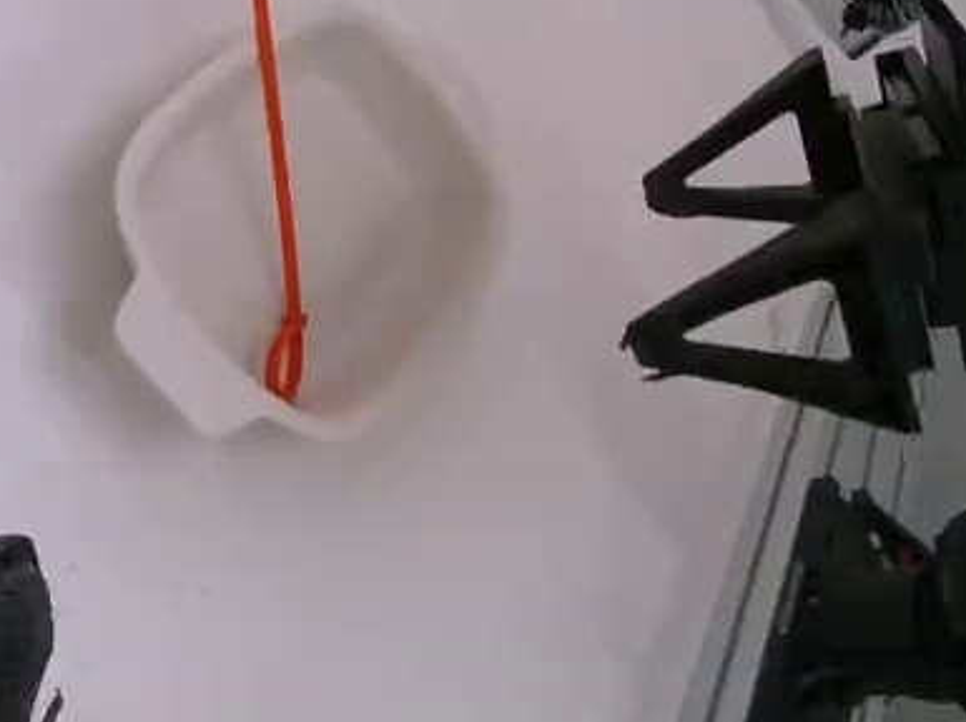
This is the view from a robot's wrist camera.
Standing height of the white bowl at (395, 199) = 0.042 metres
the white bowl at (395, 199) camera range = 0.478 metres
